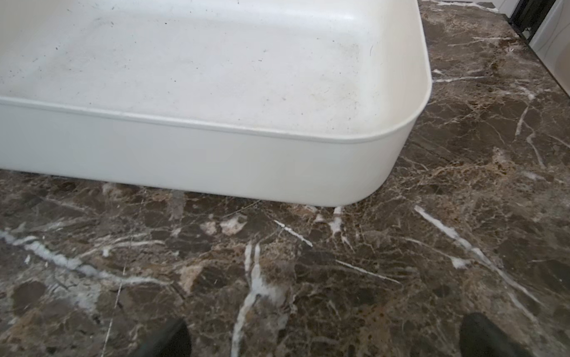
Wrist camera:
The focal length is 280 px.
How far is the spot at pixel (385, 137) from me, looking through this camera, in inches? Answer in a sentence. Seen from the camera, the spot at pixel (385, 137) lies at a depth of 4.9 inches.
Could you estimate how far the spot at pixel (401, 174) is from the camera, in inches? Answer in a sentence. The estimated depth of the spot at pixel (401, 174) from the camera is 7.8 inches.
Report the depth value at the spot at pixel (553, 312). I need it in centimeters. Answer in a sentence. The range from the camera to the spot at pixel (553, 312) is 13.9 centimeters.
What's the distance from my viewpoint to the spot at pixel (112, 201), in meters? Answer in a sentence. The range from the camera to the spot at pixel (112, 201) is 0.204 meters.
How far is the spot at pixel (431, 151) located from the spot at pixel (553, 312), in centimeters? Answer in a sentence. distance from the spot at pixel (431, 151) to the spot at pixel (553, 312) is roughly 12.0 centimeters
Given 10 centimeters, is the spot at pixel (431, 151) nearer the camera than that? no
